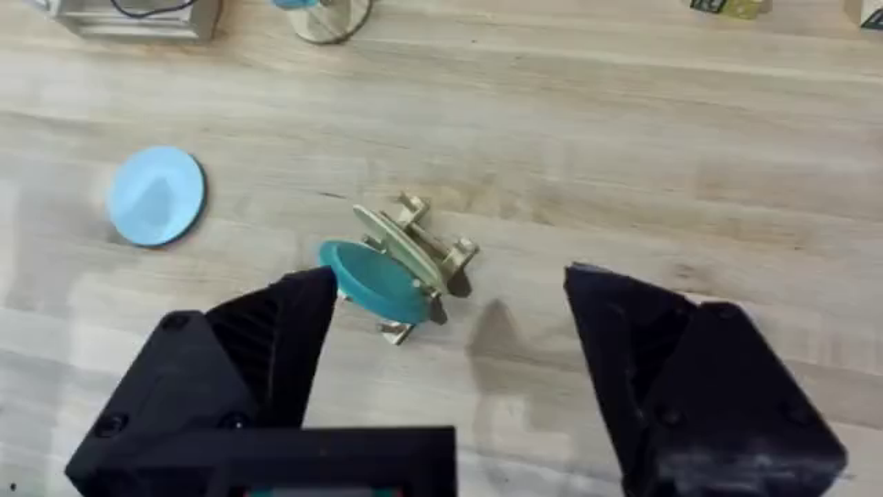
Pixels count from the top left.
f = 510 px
Prompt: What width must the gripper clear to close on the light blue plate at (157, 192)?
Response: 11.6 cm

Prompt: What's the camera's distance to the light blue plate at (157, 192)?
Response: 57.0 cm

